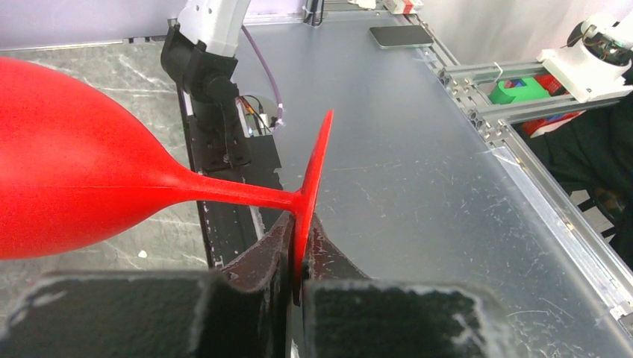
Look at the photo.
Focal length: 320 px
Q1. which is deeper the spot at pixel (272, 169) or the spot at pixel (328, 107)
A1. the spot at pixel (328, 107)

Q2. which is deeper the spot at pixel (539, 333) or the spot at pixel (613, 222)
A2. the spot at pixel (613, 222)

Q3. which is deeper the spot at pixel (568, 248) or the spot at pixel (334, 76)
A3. the spot at pixel (334, 76)

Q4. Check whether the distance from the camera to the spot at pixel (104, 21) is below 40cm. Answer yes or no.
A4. no

